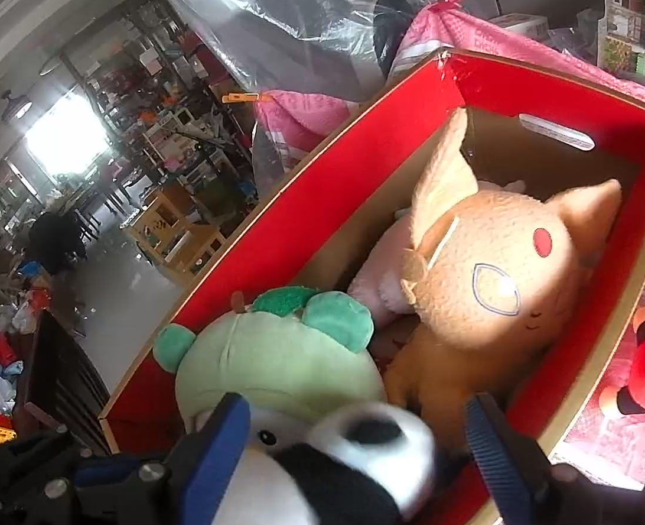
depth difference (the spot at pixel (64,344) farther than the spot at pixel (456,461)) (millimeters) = 435
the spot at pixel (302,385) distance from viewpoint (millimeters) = 208
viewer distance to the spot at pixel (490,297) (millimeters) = 185
